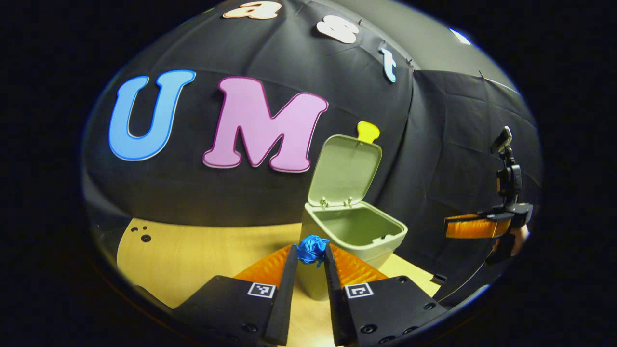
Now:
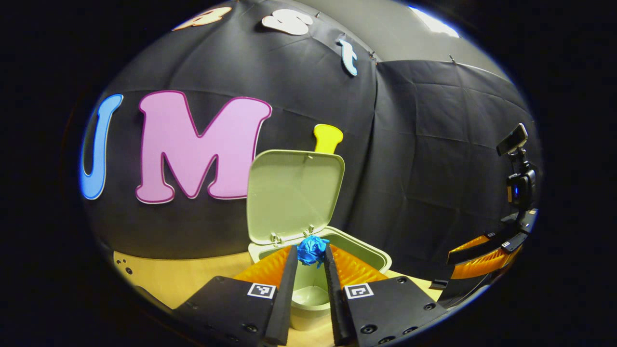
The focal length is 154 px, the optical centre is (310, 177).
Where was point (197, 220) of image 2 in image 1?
[252, 186]
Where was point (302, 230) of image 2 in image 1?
[343, 200]
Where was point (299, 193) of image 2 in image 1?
[348, 168]
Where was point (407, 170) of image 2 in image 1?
[430, 171]
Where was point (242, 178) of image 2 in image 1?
[300, 155]
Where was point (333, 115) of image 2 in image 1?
[373, 115]
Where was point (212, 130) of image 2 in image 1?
[282, 115]
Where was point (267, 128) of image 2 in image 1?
[322, 120]
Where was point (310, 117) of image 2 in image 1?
[355, 115]
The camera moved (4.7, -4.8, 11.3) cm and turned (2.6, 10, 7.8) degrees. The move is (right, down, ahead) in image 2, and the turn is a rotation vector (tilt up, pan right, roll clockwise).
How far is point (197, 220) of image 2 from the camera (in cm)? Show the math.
Same point in image 1: (252, 186)
Lens distortion: too large to triangulate
Estimated depth ≈ 32.6 cm
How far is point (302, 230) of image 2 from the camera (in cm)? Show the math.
Same point in image 1: (343, 200)
Lens distortion: too large to triangulate
Estimated depth ≈ 31.6 cm
